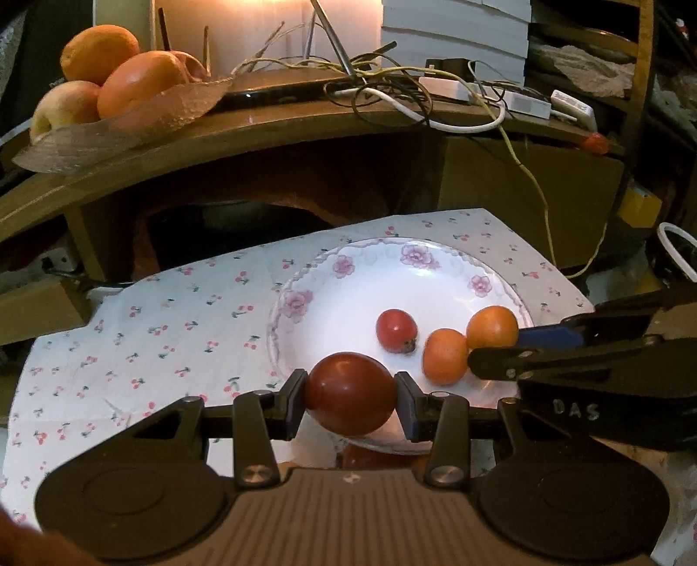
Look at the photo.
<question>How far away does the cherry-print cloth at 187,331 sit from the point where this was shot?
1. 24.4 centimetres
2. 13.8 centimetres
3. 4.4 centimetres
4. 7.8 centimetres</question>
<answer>1</answer>
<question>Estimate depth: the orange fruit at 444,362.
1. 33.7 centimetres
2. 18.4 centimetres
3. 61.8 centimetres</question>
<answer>2</answer>
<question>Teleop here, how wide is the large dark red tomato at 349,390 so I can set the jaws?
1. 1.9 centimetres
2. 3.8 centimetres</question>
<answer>2</answer>
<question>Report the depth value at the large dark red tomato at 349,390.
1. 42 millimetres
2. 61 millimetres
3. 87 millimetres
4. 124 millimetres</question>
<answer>4</answer>
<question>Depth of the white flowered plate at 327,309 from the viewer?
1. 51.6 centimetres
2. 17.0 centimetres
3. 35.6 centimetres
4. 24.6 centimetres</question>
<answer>4</answer>
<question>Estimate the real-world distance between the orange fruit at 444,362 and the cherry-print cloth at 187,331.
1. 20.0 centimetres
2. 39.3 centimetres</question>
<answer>1</answer>
